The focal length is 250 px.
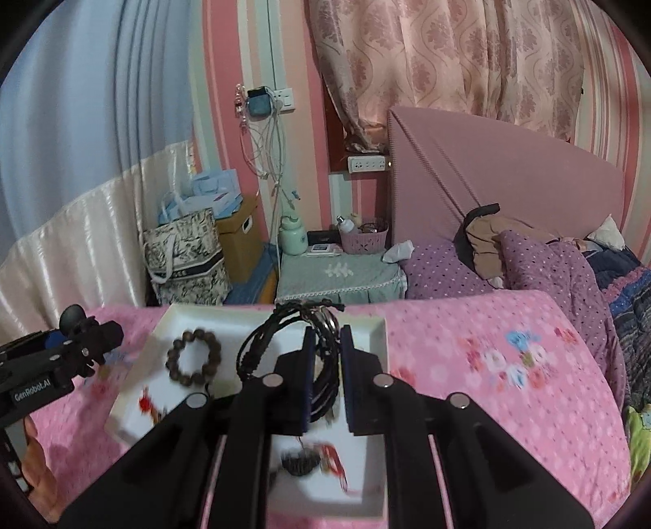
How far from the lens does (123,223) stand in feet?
1.485

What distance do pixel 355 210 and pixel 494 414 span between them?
942 mm

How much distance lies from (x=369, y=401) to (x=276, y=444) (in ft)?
0.695

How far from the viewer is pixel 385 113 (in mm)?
812

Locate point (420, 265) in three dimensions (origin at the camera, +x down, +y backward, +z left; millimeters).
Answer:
(-4, -826, -327)

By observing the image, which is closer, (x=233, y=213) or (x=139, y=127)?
(x=139, y=127)

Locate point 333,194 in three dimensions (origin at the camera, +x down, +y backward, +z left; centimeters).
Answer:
(-29.9, -100.1, -3.2)

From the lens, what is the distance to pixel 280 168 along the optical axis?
3.058ft

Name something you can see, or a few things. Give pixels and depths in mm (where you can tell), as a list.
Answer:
- black braided cord bracelet (285, 338)
- white rectangular tray (170, 321): 338 mm
- pink floral bedspread (508, 366): 239 mm

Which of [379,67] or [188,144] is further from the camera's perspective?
[188,144]

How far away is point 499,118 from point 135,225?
4.624 ft

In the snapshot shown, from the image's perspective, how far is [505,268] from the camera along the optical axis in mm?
709

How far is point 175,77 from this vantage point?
607 mm

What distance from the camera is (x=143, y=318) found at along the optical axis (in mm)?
357

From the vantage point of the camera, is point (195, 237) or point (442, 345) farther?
point (195, 237)

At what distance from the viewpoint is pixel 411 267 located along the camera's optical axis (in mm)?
836

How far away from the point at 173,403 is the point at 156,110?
874mm

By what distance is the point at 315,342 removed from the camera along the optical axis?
0.107m
